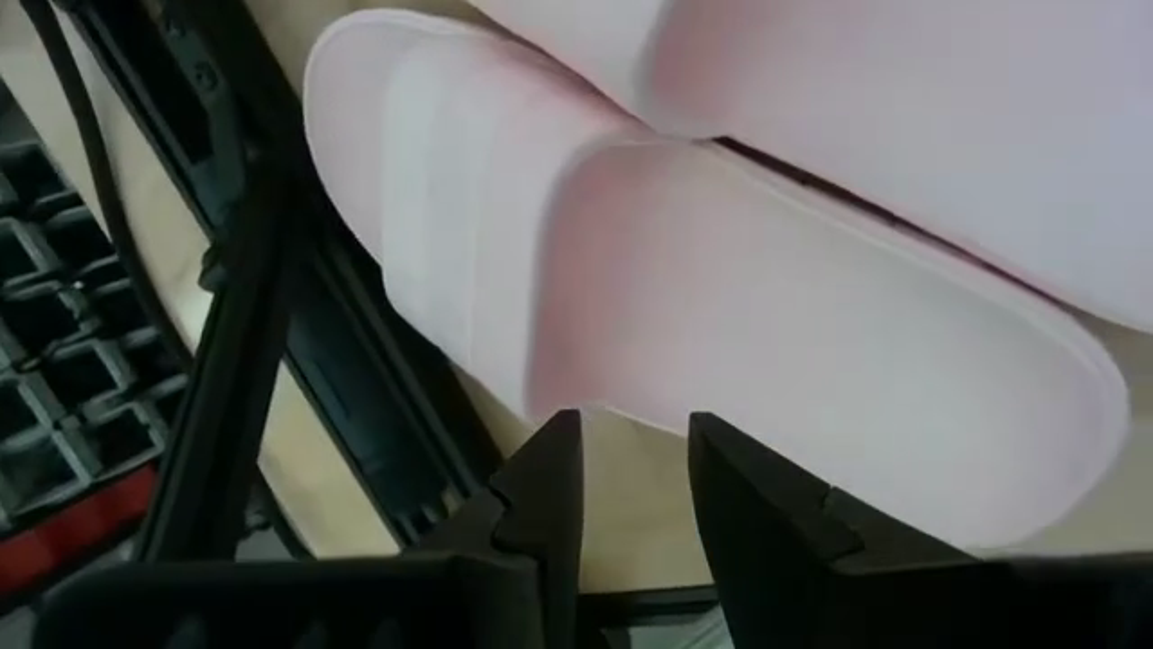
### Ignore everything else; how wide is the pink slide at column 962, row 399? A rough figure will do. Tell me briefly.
88 mm wide.

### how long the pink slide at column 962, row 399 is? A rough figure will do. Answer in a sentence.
I'd guess 262 mm.

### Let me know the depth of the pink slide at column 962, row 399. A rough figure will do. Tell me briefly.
Close to 158 mm.

